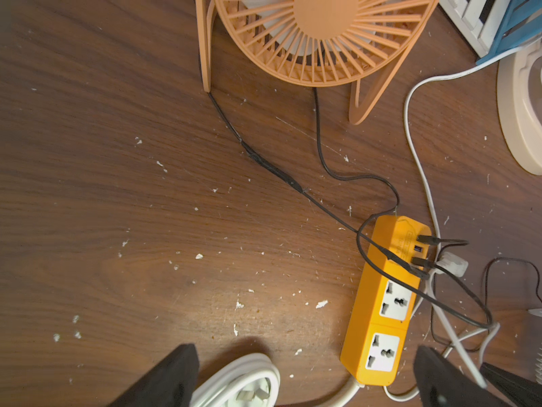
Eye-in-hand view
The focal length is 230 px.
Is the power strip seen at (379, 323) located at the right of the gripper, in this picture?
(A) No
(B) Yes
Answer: B
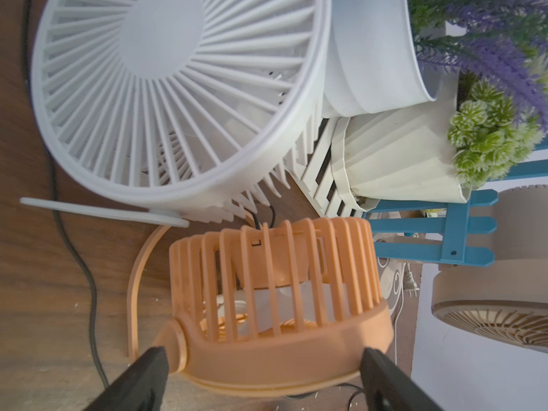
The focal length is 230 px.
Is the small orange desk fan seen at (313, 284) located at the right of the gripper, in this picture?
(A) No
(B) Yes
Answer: B
